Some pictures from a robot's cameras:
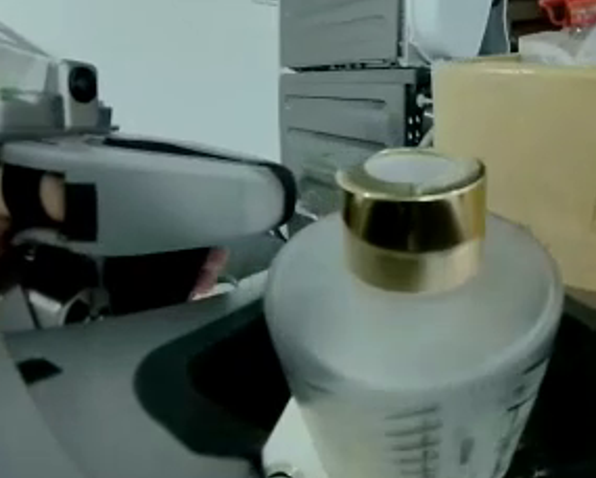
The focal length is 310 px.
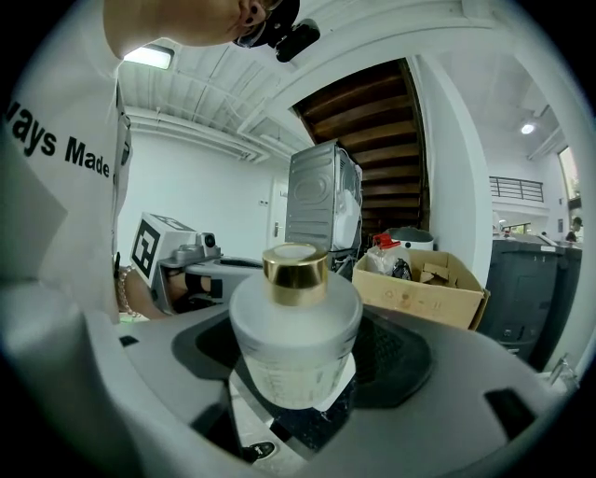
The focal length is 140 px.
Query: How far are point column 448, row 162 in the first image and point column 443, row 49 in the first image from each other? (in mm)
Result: A string stretched from point column 448, row 162 in the first image to point column 443, row 49 in the first image would measure 653 millimeters.
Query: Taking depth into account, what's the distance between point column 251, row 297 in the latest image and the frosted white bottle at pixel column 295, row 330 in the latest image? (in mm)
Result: The frosted white bottle at pixel column 295, row 330 in the latest image lies at a distance from point column 251, row 297 in the latest image of about 26 millimeters.
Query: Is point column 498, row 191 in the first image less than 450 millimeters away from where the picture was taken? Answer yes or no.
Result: yes
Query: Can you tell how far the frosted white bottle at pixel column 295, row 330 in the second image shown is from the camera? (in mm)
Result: The frosted white bottle at pixel column 295, row 330 in the second image shown lies at roughly 50 millimeters from the camera.
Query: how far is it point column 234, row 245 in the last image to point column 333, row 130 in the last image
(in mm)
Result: distance from point column 234, row 245 in the last image to point column 333, row 130 in the last image is roughly 2286 millimeters
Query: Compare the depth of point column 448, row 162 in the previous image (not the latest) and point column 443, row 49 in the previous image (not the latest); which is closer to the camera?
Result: Measured from the camera, the closer of point column 448, row 162 in the previous image (not the latest) and point column 443, row 49 in the previous image (not the latest) is point column 448, row 162 in the previous image (not the latest).
